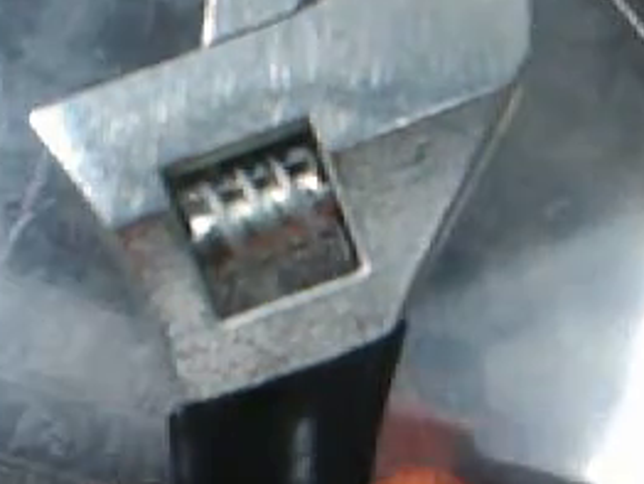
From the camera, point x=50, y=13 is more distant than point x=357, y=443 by 5.0 centimeters.
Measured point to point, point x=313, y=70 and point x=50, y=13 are 6.4 centimeters apart.
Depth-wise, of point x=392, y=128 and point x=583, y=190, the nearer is point x=392, y=128.
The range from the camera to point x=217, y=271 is 11.4 centimeters.
